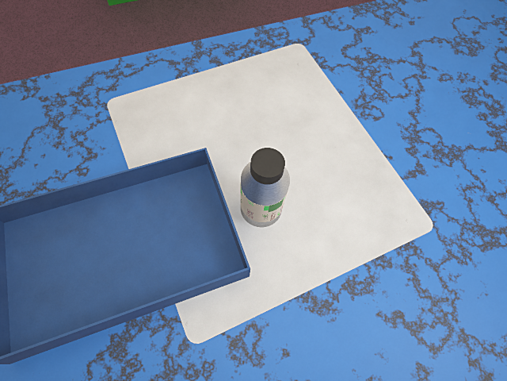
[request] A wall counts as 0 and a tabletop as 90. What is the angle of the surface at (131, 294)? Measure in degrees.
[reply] 90
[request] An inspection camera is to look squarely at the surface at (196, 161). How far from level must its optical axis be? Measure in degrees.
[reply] 0
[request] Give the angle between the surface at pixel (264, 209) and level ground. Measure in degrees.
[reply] 90
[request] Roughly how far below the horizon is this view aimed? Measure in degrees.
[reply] 63
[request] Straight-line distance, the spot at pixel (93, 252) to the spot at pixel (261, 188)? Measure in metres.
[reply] 0.19
